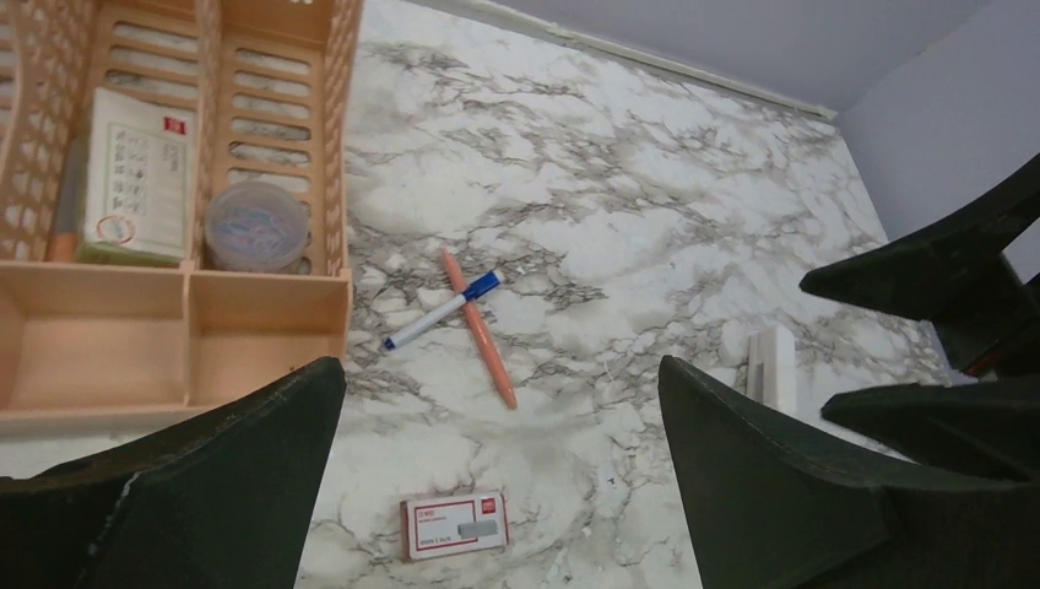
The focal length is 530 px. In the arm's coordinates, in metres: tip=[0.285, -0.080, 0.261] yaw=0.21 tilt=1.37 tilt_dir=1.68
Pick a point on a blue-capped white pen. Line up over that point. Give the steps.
Blue-capped white pen: at (486, 282)
Spot straight below the gripper: (348, 485)
Offset right in the picture ≈ 0.080 m
Offset up in the picture ≈ 0.157 m
Picture right, in the arm's axes = (cos(yaw), sin(yaw)) = (cos(0.21), sin(0.21)) = (0.978, 0.208)
Picture up, in the arm's axes = (-sin(yaw), cos(yaw)) = (-0.208, 0.978)
Move = offset right · picture right + offset up · picture up = 0.080 · (0.978, 0.208) + 0.157 · (-0.208, 0.978) = (0.046, 0.170) m
New position = tip + move = (0.285, -0.080) + (0.046, 0.170) = (0.331, 0.090) m
Distance to move = √(0.046² + 0.170²) = 0.176 m
Already lined up (within 0.02 m)? 0.176 ≥ 0.02, so no
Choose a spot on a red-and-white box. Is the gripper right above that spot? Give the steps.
Red-and-white box: at (456, 524)
Spot straight below the gripper: (348, 485)
Offset right in the picture ≈ 0.071 m
Offset up in the picture ≈ -0.022 m
Picture right, in the arm's axes = (cos(yaw), sin(yaw)) = (cos(0.21), sin(0.21)) = (0.978, 0.208)
Picture up, in the arm's axes = (-sin(yaw), cos(yaw)) = (-0.208, 0.978)
Move = offset right · picture right + offset up · picture up = 0.071 · (0.978, 0.208) + (-0.022) · (-0.208, 0.978) = (0.074, -0.007) m
New position = tip + move = (0.285, -0.080) + (0.074, -0.007) = (0.359, -0.087) m
Distance to move = √(0.074² + (-0.007)²) = 0.074 m
Lined up (within 0.02 m)? 0.074 ≥ 0.02, so no
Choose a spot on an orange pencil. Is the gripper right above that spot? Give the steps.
Orange pencil: at (471, 312)
Spot straight below the gripper: (348, 485)
Offset right in the picture ≈ 0.075 m
Offset up in the picture ≈ 0.136 m
Picture right, in the arm's axes = (cos(yaw), sin(yaw)) = (cos(0.21), sin(0.21)) = (0.978, 0.208)
Picture up, in the arm's axes = (-sin(yaw), cos(yaw)) = (-0.208, 0.978)
Move = offset right · picture right + offset up · picture up = 0.075 · (0.978, 0.208) + 0.136 · (-0.208, 0.978) = (0.045, 0.149) m
New position = tip + move = (0.285, -0.080) + (0.045, 0.149) = (0.330, 0.069) m
Distance to move = √(0.045² + 0.149²) = 0.156 m
Lined up (within 0.02 m)? 0.156 ≥ 0.02, so no
